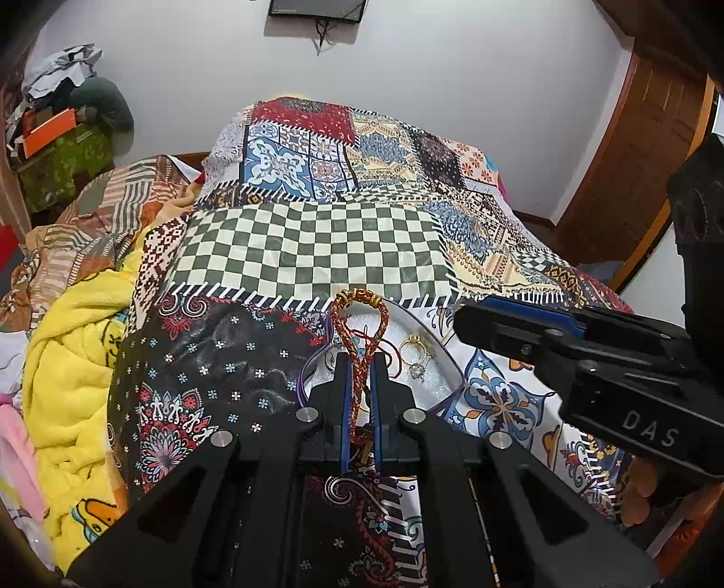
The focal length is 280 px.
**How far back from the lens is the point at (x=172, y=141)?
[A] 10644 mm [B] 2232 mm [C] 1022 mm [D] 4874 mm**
C

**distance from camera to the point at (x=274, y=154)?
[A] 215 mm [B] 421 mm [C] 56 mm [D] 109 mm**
B

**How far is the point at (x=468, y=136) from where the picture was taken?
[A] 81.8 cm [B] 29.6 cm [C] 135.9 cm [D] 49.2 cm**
C

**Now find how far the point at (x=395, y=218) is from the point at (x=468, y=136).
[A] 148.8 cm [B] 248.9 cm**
A

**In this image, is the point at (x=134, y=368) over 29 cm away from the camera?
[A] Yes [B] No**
B

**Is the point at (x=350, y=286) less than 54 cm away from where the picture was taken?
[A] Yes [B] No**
A

